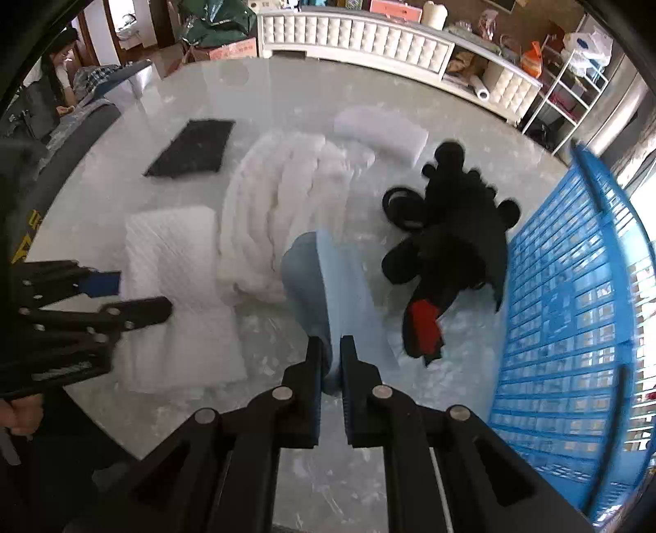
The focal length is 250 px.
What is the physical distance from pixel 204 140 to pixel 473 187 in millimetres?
219

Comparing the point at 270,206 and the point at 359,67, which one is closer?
the point at 270,206

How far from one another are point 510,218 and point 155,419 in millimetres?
265

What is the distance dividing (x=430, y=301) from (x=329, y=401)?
0.079 m

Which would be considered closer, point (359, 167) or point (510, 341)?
point (510, 341)

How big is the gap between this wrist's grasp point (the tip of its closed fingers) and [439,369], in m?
0.072

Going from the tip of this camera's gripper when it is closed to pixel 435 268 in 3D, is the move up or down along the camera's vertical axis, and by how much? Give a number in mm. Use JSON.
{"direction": "up", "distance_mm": 42}

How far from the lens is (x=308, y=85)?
23.0 centimetres

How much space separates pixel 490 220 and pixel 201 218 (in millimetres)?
179

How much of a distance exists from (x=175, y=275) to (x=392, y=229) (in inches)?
5.70

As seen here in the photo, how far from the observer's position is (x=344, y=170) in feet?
0.537

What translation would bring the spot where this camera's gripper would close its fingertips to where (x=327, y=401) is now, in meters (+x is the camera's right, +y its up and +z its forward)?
(-0.003, -0.033, 0.003)

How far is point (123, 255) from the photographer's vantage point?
14.8 cm

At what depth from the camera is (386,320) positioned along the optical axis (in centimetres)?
14.9

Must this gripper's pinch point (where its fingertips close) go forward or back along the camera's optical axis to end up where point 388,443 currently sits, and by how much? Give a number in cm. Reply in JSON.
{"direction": "back", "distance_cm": 7.3}

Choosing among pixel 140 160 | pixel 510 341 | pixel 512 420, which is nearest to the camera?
pixel 512 420

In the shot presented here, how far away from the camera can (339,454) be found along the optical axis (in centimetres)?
12.1

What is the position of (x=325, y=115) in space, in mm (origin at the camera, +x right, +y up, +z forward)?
(-5, 161, 209)

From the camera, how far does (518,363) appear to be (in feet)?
0.443

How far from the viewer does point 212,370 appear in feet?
0.422

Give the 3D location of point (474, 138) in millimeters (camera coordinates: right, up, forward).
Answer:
(168, 165, 225)

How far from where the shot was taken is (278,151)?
0.162m

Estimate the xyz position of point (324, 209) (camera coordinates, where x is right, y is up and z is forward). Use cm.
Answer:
(-0.4, 4.4, 15.5)

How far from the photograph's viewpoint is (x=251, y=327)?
14.1cm

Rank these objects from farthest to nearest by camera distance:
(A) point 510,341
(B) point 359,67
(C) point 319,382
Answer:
(B) point 359,67, (A) point 510,341, (C) point 319,382

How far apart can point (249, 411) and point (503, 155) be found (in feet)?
1.111

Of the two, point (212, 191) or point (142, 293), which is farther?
point (212, 191)
